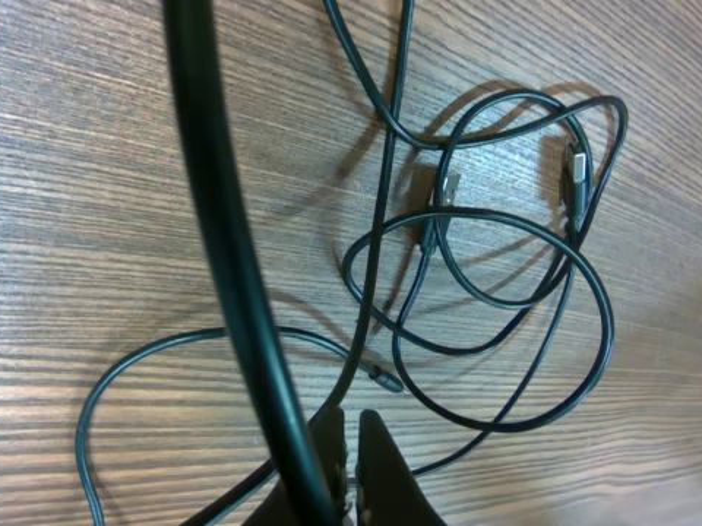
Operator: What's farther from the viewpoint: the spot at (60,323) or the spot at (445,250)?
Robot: The spot at (445,250)
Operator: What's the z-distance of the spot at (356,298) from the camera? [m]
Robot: Roughly 0.191 m
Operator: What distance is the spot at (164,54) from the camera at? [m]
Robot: Roughly 0.124 m
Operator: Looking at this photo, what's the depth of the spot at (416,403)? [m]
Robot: Roughly 0.243 m
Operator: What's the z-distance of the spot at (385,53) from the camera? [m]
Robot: Roughly 0.149 m
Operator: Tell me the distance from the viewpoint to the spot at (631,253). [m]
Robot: Roughly 0.263 m
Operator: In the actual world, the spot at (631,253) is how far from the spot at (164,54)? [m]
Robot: Roughly 0.253 m
